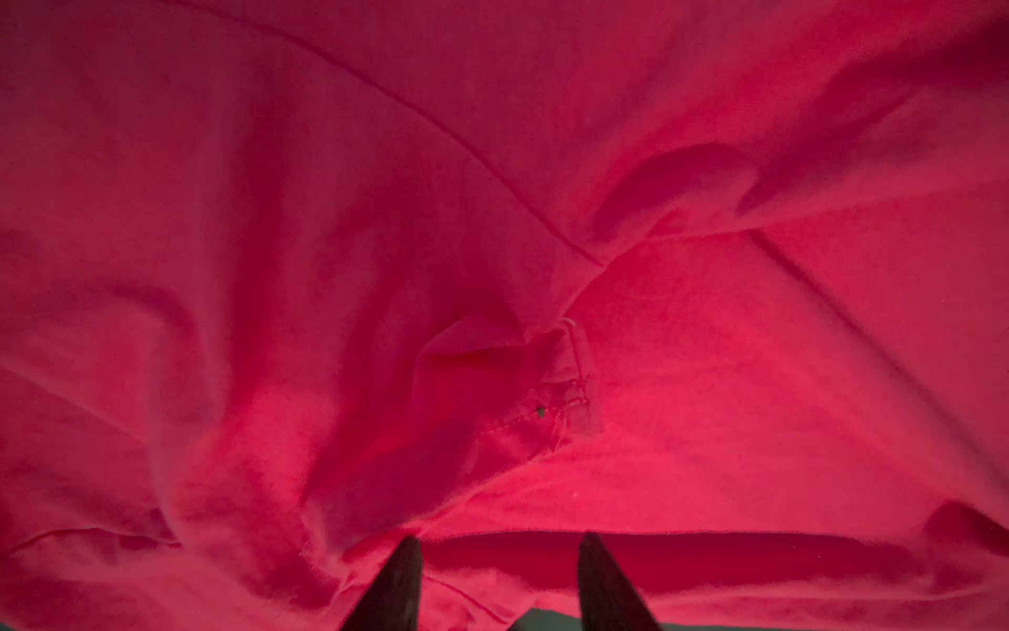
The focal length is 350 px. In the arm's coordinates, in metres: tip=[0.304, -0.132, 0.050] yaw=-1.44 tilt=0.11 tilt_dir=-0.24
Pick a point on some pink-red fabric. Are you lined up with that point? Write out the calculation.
Pink-red fabric: pixel (502, 277)
Going straight down, the gripper lands at: (492, 447)
Error right in the image: about 0.004 m
Error up in the image: about 0.059 m
Image right, in the arm's axes = (cos(yaw), sin(yaw)) = (cos(-1.44), sin(-1.44)) = (0.130, -0.991)
Image up, in the arm's axes = (-sin(yaw), cos(yaw)) = (0.991, 0.130)
Move = error right * image right + error up * image up = 0.004 * (0.130, -0.991) + 0.059 * (0.991, 0.130) = (0.059, 0.004) m
Target = tip + move = (0.304, -0.132) + (0.059, 0.004) = (0.363, -0.128) m
Distance to move = sqrt(0.059^2 + 0.004^2) = 0.059 m
Lined up (within 0.02 m)? 0.059 >= 0.02, so no
